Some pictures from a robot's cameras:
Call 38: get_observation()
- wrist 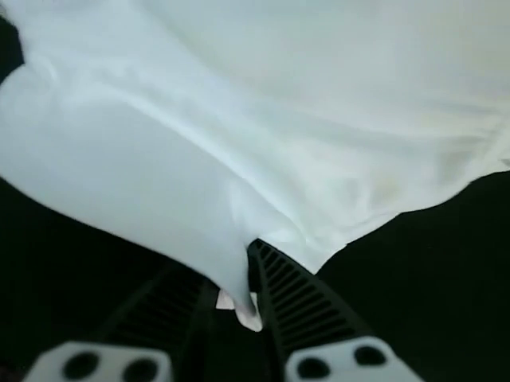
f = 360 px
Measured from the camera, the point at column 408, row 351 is 217 millimetres away.
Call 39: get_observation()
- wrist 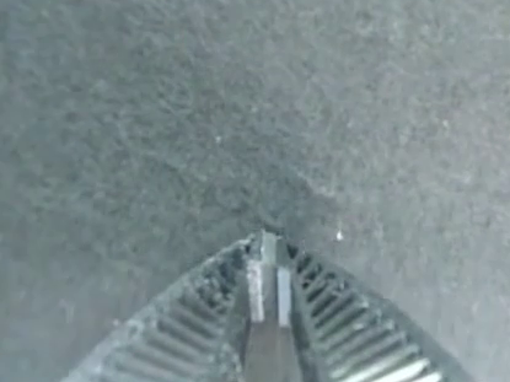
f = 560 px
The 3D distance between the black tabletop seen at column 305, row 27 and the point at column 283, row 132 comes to 22 millimetres.
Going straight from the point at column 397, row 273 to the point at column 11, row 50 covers 93 millimetres.
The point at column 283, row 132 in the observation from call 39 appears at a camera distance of 117 millimetres.
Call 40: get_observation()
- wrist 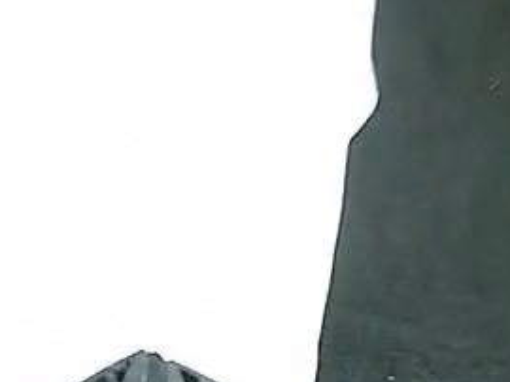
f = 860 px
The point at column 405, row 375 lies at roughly 177 millimetres from the camera.
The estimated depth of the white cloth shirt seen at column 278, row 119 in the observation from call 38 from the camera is 152 millimetres.
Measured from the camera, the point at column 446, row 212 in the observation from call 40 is 181 millimetres away.
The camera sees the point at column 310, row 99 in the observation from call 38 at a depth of 150 millimetres.
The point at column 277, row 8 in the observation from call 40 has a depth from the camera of 184 millimetres.
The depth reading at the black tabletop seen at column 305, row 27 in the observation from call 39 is 110 millimetres.
